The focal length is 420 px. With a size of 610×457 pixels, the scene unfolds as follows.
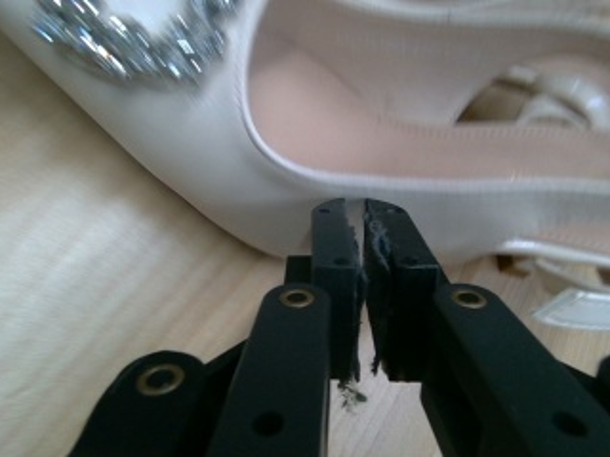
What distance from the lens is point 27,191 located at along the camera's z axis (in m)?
0.109

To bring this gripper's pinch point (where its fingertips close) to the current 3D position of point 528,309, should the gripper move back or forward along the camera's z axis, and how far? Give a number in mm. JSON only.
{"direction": "forward", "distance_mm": 66}

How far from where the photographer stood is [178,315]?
0.115m

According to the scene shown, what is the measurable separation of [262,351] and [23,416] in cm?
7.2

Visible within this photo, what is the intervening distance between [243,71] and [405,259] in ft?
0.190

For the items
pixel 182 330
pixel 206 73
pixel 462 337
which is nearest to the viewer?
pixel 462 337

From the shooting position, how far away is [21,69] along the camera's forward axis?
0.118m

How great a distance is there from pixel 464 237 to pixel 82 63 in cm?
9.8

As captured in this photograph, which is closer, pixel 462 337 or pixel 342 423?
pixel 462 337

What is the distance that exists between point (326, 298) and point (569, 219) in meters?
0.083

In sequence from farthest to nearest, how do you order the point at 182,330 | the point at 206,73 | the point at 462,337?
1. the point at 182,330
2. the point at 206,73
3. the point at 462,337

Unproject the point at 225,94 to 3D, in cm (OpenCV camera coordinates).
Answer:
(-1.8, -3.1, 9.6)

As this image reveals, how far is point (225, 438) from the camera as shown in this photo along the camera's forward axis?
4.7cm

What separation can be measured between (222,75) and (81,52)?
31 millimetres

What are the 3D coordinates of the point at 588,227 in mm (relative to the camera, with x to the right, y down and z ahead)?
(81, 0, 115)

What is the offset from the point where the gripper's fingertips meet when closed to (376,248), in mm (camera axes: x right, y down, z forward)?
(2, 2, -30)

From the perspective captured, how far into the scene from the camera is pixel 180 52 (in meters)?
0.092

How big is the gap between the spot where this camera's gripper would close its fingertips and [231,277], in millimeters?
39

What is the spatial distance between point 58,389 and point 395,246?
8.6 centimetres

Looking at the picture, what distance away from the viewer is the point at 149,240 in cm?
11.8

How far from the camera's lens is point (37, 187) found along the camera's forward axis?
0.111 metres

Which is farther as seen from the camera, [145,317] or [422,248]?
[145,317]

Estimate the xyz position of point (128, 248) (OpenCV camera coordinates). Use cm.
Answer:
(-4.9, 0.6, 11.5)

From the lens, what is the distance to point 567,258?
0.118 meters

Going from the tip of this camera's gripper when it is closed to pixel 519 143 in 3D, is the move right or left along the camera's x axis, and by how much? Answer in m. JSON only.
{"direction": "right", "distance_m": 0.052}

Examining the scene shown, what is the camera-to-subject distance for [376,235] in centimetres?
8.4

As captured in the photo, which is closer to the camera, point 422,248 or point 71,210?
point 422,248
